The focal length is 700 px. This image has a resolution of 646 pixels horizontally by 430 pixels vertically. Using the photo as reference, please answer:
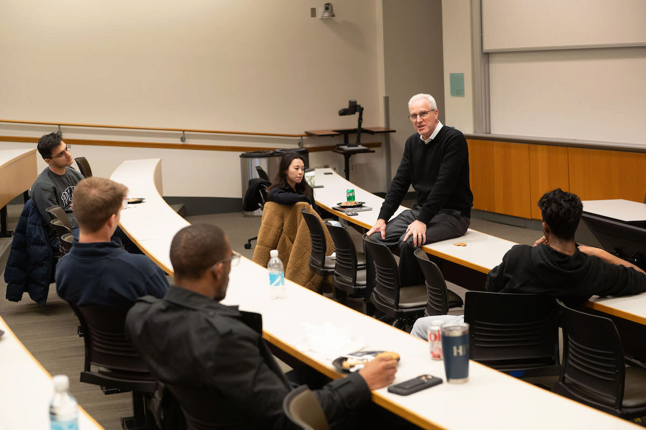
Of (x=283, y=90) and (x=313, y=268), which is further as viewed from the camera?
(x=283, y=90)

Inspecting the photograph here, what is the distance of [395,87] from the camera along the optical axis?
10.5 m

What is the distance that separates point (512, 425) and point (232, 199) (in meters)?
8.56

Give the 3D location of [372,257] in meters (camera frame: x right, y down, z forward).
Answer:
(0.30, 0.26, 4.28)

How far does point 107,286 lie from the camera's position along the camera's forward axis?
2846 mm

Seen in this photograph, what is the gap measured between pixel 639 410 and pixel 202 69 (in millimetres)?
8231

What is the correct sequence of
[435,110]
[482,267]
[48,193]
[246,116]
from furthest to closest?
[246,116], [48,193], [435,110], [482,267]

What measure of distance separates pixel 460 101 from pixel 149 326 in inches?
296

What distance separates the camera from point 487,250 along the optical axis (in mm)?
4113

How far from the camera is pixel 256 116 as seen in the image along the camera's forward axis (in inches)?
400

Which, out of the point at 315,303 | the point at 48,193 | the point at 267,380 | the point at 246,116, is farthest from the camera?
the point at 246,116

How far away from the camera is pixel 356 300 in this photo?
5051 mm

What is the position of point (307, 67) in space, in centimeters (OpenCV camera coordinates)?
(-23, -218, 1027)

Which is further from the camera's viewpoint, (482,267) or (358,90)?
(358,90)

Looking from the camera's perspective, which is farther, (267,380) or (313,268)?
(313,268)

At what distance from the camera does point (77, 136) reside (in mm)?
9586

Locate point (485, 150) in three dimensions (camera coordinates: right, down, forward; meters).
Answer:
(2.03, -0.80, 8.70)

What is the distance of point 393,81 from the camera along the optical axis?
34.5 ft

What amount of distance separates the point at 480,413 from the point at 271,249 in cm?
331

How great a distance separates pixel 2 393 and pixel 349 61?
346 inches

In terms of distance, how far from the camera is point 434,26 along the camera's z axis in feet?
34.7

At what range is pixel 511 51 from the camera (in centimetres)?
843

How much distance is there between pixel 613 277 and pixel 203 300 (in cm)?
187
